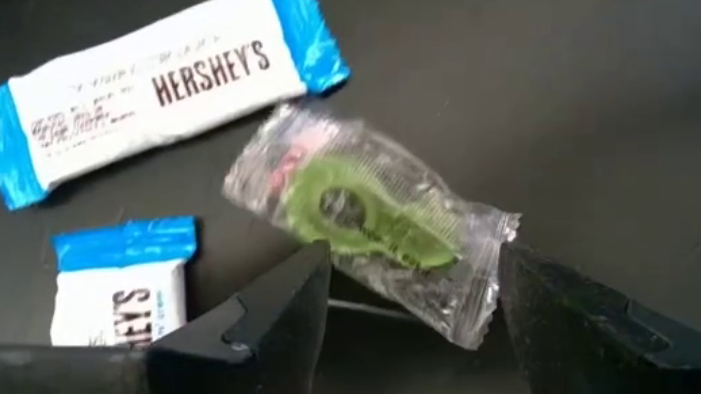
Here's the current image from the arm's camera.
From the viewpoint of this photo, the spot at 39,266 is 12.2 centimeters away.
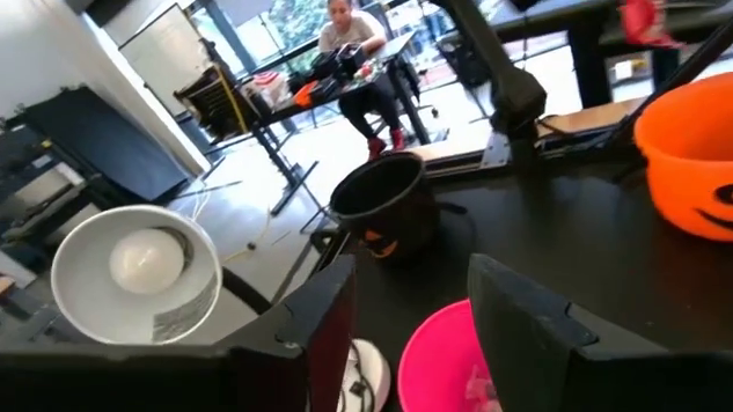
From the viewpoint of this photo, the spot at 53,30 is 397.1 centimeters away.
